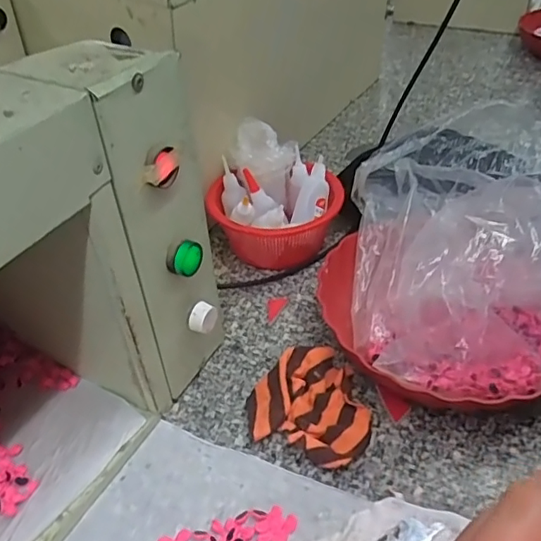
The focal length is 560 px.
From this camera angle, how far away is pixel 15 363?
511mm

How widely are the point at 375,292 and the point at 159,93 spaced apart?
27.1 cm

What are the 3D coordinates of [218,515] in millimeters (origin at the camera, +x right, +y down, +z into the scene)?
(-40, 185, 418)

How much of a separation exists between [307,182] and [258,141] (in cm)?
7.3

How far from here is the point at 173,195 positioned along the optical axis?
402 mm

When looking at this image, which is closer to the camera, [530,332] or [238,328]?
[530,332]

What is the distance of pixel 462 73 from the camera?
1052mm

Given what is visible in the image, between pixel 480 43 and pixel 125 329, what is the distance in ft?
3.552

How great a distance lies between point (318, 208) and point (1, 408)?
37.5 centimetres

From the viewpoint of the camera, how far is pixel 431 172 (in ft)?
1.949

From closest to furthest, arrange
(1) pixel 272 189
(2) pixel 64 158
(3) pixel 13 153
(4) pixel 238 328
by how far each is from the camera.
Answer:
(3) pixel 13 153, (2) pixel 64 158, (4) pixel 238 328, (1) pixel 272 189

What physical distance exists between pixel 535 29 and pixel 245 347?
0.975 metres

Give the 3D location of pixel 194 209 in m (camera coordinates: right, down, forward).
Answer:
(-0.059, -0.047, 0.431)

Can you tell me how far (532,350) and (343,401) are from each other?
0.170 meters

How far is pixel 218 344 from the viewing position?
21.54 inches

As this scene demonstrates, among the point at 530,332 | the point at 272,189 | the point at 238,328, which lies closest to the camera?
the point at 530,332

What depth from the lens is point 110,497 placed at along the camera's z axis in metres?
0.431

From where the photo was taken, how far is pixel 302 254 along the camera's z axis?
2.098ft

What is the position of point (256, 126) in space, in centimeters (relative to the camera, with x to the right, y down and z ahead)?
(-1.6, -16.5, 63.7)

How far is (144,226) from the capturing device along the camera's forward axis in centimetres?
39.0

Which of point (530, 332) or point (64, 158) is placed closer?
point (64, 158)

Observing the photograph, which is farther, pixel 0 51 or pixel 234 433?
pixel 0 51

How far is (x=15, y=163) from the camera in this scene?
28.1cm
